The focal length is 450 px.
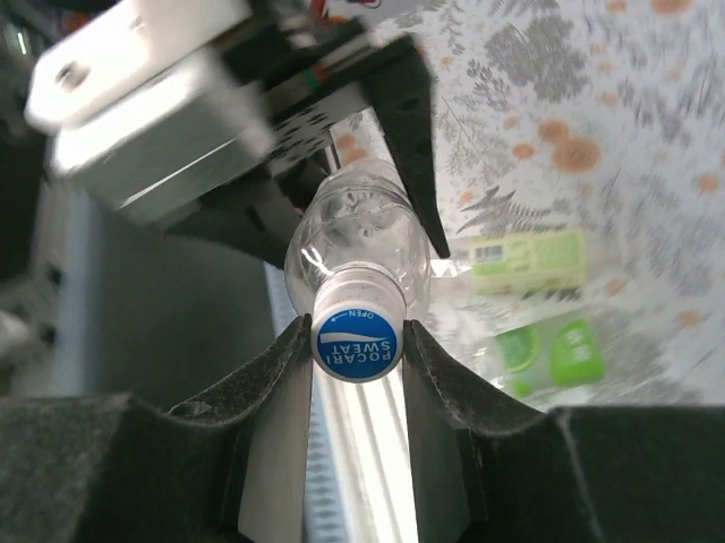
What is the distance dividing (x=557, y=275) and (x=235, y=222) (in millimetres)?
311

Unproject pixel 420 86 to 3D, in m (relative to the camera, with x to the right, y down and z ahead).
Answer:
(0.018, -0.058, 0.141)

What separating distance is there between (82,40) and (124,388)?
23.79 inches

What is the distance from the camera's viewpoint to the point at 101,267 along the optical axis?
28.30 inches

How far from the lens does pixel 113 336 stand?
647 millimetres

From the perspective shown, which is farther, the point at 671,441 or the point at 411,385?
the point at 411,385

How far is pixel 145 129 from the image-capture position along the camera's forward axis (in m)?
0.089

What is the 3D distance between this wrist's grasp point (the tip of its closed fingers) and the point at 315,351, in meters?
0.021

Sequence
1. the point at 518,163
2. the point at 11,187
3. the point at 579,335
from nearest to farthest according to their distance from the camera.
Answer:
the point at 579,335
the point at 518,163
the point at 11,187

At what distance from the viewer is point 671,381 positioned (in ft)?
1.211

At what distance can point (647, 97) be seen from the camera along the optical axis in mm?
472

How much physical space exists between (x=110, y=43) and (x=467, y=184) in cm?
45.9

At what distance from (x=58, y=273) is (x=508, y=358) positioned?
2.474 ft

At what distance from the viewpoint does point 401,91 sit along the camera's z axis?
0.142 metres

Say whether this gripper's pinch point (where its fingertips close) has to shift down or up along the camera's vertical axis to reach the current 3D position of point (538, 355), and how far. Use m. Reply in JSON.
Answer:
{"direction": "down", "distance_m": 0.051}

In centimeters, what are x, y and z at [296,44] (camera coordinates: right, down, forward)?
(-1.5, -4.8, 9.4)

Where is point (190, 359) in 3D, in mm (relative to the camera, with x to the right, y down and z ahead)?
(-225, 116, 575)

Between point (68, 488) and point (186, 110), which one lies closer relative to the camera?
point (68, 488)

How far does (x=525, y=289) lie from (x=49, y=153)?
1.003 m

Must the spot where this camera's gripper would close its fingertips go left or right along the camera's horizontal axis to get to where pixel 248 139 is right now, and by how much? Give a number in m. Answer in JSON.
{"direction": "left", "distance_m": 0.024}

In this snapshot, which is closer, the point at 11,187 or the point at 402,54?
the point at 402,54

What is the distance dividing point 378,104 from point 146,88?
7.5 centimetres

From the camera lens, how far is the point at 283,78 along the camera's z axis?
141mm

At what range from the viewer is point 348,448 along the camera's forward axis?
1.438ft

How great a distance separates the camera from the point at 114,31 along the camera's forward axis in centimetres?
9.4

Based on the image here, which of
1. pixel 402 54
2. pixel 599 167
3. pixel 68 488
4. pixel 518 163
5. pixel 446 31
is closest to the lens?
pixel 68 488

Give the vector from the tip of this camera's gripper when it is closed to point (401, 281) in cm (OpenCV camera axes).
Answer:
(1.6, -1.5, 2.3)
